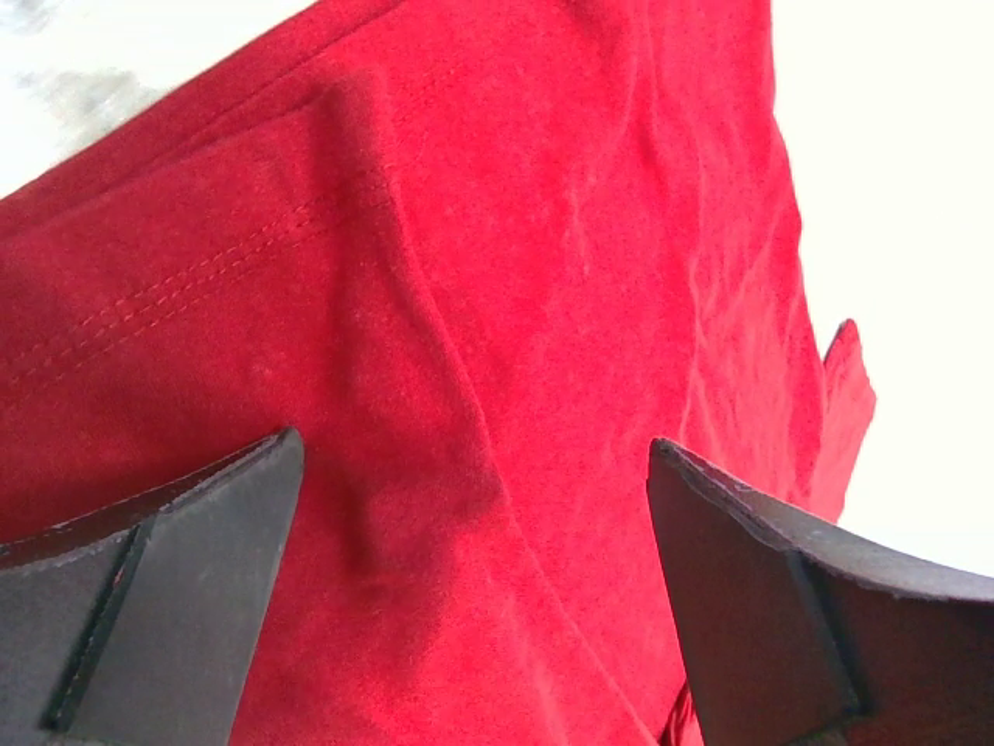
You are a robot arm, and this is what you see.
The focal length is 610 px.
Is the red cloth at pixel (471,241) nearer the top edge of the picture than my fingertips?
yes
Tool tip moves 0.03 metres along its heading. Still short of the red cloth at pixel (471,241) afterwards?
yes
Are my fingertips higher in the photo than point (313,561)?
yes
